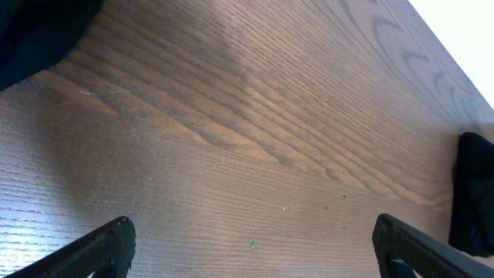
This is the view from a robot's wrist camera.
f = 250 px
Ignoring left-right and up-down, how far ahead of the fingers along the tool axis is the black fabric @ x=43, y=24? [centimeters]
9 cm.
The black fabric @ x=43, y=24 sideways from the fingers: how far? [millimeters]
Left by 117 mm.
